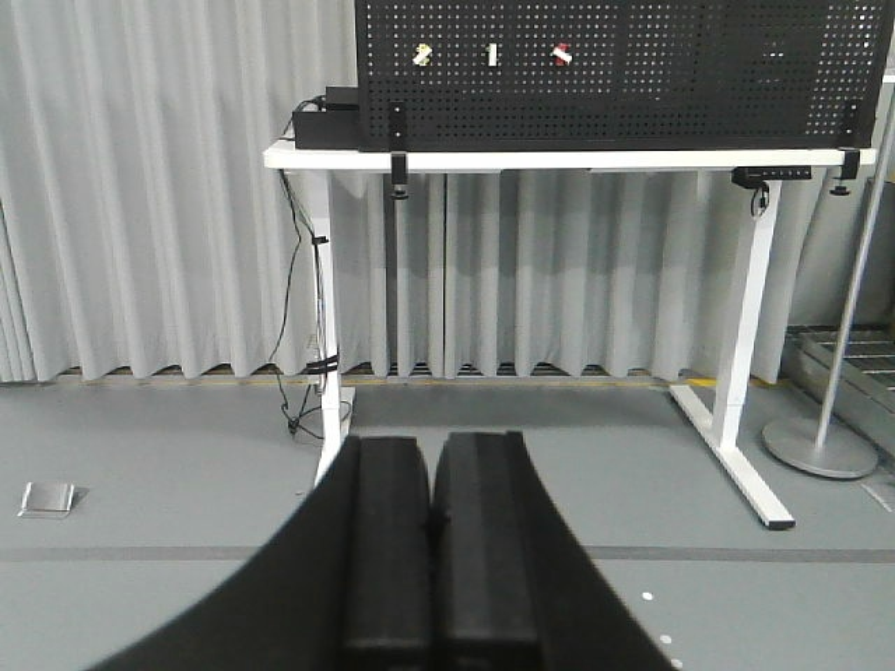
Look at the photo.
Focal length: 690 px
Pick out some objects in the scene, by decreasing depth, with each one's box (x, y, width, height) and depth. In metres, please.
1. grey curtain: [0, 0, 863, 382], 2.109 m
2. white standing desk: [264, 140, 581, 388], 1.851 m
3. round metal stand base: [762, 419, 116, 60], 1.812 m
4. black cable: [268, 169, 61, 270], 1.632 m
5. silver metal floor plate: [18, 482, 58, 37], 1.630 m
6. black cable: [750, 183, 19, 35], 1.543 m
7. black pegboard panel: [355, 0, 540, 151], 1.273 m

